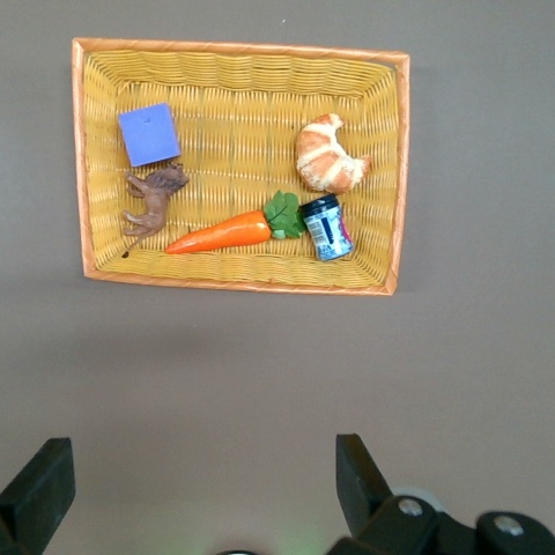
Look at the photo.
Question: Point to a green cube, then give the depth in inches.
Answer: No green cube in this image

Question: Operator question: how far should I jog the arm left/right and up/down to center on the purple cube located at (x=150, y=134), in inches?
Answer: 3.4 in left, then 7.4 in up

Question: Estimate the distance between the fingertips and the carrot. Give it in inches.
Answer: 17.2 in

